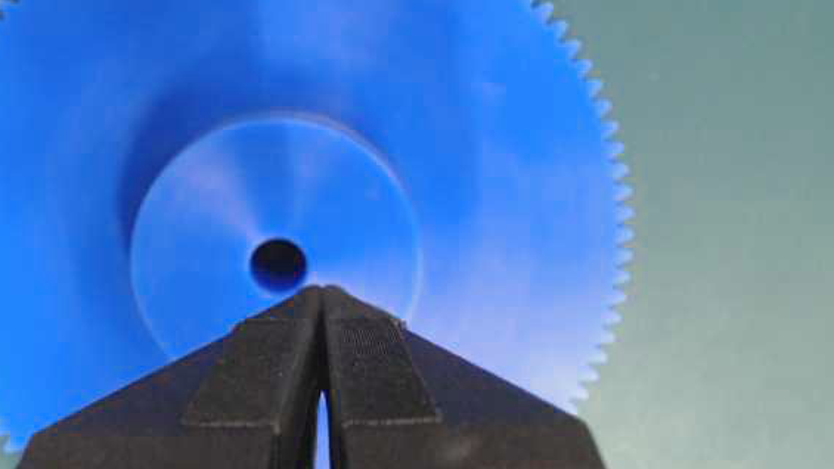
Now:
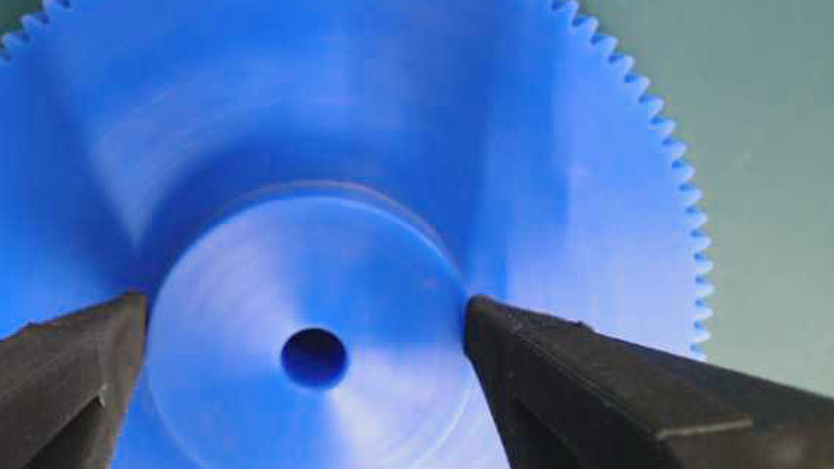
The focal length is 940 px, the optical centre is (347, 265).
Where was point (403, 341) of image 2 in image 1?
[359, 247]
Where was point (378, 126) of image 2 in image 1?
[322, 62]
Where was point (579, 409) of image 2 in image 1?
on the gripper
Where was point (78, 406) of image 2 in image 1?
on the gripper
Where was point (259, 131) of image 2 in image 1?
[219, 75]
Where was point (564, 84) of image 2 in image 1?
[479, 14]
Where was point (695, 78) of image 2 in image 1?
[598, 6]
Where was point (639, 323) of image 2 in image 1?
[570, 223]
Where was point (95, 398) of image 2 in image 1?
on the gripper
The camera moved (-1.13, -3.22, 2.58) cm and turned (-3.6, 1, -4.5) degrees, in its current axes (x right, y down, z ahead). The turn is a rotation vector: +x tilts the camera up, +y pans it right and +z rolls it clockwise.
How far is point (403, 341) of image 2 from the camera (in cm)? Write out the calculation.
Match in image 1: (359, 247)
Lens distortion: small
Without the rotation = (359, 247) rotated by (3.6, -1, 4.5) degrees = (346, 188)
Parallax in y = 188 - 341 = -153 px
Pixels from centre = 188 - 265 = -77 px
Depth = (focal length × move down - pixels from centre × move ahead) / parallax = (940 × (-3.22) - (-77) × 2.58) / (-153) = (-3026.8 - (-198.66)) / (-153) = -2828.14 / (-153) = 18.5 cm
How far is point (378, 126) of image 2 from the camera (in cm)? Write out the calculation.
Match in image 1: (322, 62)
Lens distortion: small
Without the rotation = (322, 62) rotated by (3.6, -1, 4.5) degrees = (324, -3)
Parallax in y = -3 - 126 = -129 px
Pixels from centre = -3 - 265 = -268 px
Depth = (focal length × move down - pixels from centre × move ahead) / parallax = (940 × (-3.22) - (-268) × 2.58) / (-129) = (-3026.8 - (-691.44)) / (-129) = -2335.36 / (-129) = 18.1 cm
